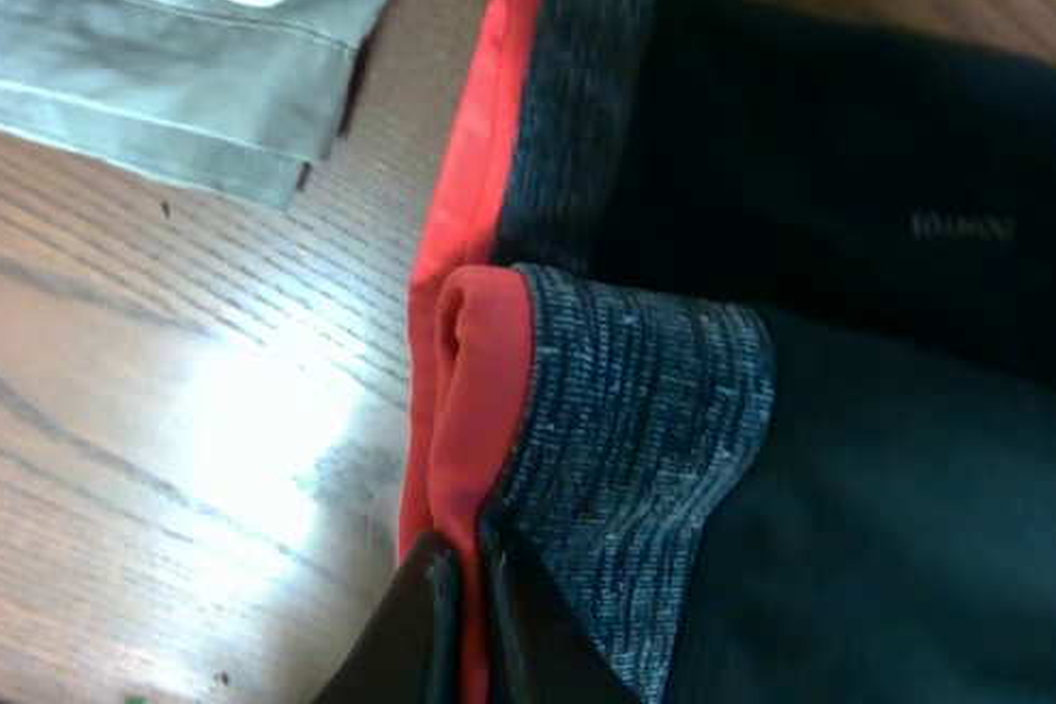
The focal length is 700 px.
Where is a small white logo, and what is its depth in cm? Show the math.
Location: (932, 224)
Opposite edges: (913, 225), (1016, 229)
Size in pixels = √((1016 - 913)² + (229 - 225)²) = 103 px
Real size ≈ 3.8 cm
Distance = focal length × real size / size in pixels = 700 × 3.8 / 103 = 25.8 cm
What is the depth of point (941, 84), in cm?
23.8
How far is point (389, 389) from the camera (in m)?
0.267
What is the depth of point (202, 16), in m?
0.200
